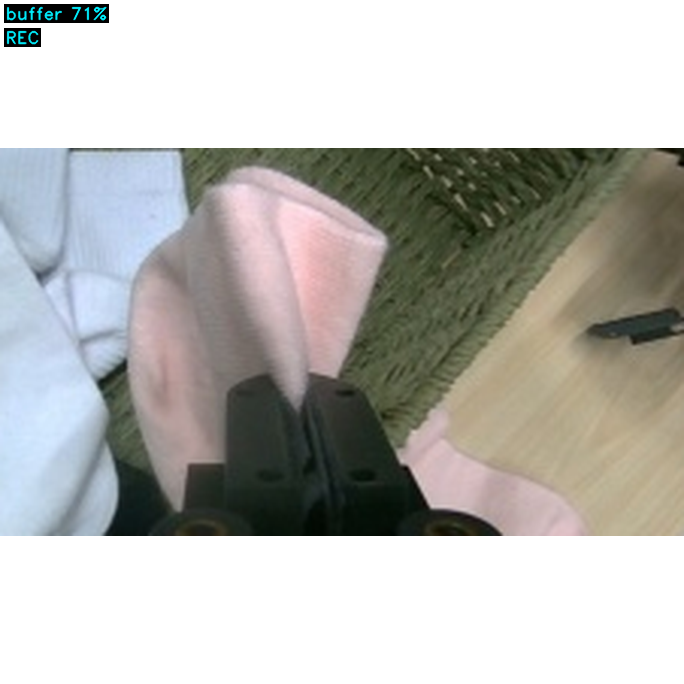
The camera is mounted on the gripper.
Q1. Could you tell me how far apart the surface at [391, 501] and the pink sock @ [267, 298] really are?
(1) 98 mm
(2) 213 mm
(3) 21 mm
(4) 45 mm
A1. 4

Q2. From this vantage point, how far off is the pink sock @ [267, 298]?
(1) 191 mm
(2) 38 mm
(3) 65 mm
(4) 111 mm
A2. 4

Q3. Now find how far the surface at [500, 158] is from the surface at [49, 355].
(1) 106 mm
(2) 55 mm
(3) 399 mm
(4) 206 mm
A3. 4

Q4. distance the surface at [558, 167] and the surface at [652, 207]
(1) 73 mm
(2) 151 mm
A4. 2

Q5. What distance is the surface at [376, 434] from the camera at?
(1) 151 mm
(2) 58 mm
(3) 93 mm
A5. 3

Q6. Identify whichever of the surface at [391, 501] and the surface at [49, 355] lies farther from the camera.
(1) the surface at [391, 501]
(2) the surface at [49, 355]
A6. 2

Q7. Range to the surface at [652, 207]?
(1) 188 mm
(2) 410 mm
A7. 2

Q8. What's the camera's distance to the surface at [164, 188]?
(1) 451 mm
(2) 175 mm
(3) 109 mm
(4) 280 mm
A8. 4

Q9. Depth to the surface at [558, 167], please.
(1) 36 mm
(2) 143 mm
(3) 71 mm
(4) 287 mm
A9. 4

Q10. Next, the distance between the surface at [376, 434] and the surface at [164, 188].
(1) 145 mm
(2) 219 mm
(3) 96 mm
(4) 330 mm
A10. 2

